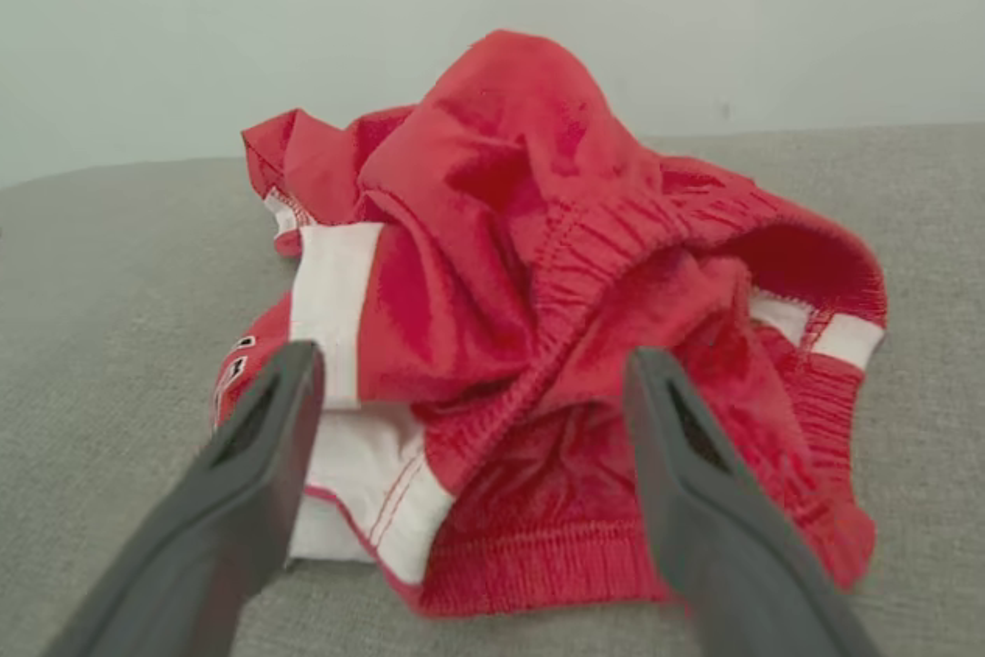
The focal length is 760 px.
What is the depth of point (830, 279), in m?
0.21
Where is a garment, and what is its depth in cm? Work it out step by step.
Location: (517, 248)
Edges: (550, 42), (550, 604)
Apparent size = 604 − 42 = 562 px
Physical size ≈ 12.8 cm
Distance = focal length × physical size / apparent size = 760 × 12.8 / 562 = 17.3 cm
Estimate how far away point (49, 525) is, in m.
0.22
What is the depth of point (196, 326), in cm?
29.2
